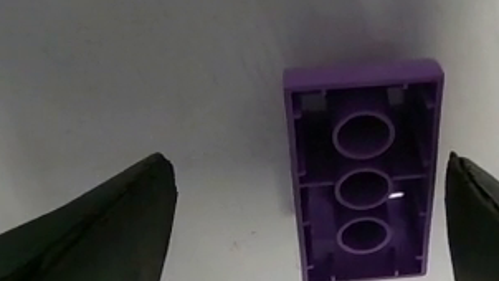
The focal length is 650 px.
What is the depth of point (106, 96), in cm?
15.0
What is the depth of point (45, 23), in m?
0.137
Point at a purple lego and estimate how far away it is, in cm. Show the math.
Pixel: (362, 123)
Opposite edges: (292, 177), (435, 167)
Apparent size = sqrt((435 - 292)^2 + (177 - 167)^2) = 143 px
Real size ≈ 3.1 cm
Distance = focal length * real size / apparent size = 650 * 3.1 / 143 = 14.1 cm
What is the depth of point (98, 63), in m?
0.144
